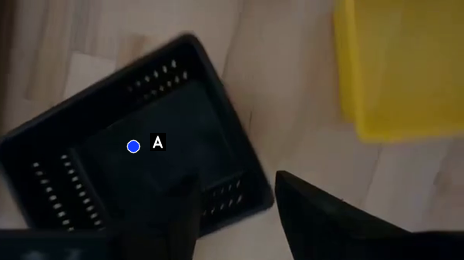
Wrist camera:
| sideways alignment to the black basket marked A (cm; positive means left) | +8.5 |
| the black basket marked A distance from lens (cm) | 21.8 |
